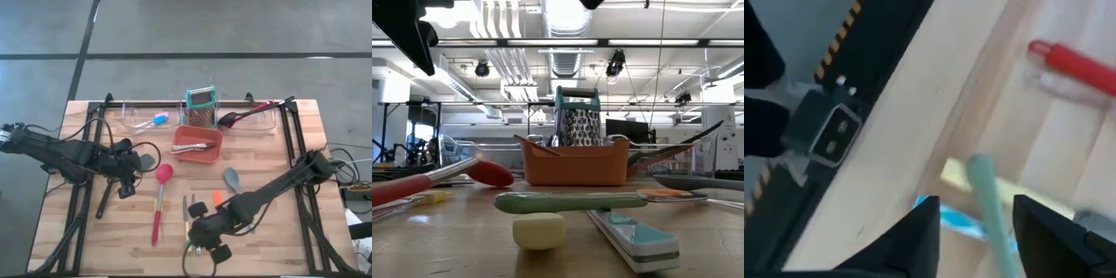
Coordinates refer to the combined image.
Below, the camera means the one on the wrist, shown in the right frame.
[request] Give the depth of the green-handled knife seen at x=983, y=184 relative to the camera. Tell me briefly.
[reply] 0.226 meters, roughly.
